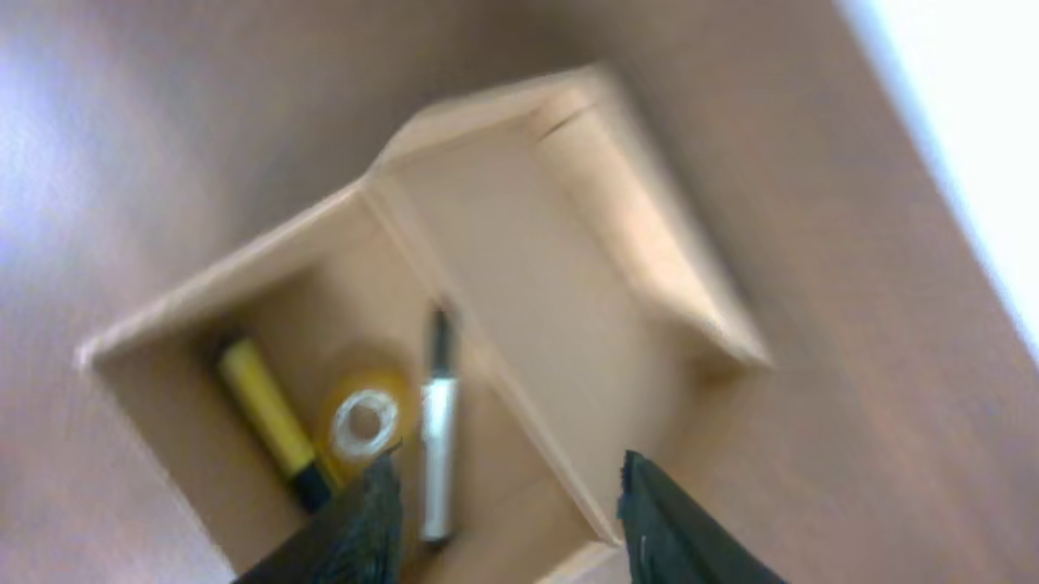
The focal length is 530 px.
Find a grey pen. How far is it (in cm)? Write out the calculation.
Location: (442, 386)
Edge pixels: (438, 544), (440, 309)
Size in the image = sqrt((440 - 438)^2 + (544 - 309)^2) = 235 px
Actual size ≈ 14.3 cm
Distance = focal length * actual size / size in the image = 530 * 14.3 / 235 = 32.3 cm
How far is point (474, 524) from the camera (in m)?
0.33
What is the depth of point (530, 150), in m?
0.30
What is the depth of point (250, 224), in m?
0.30
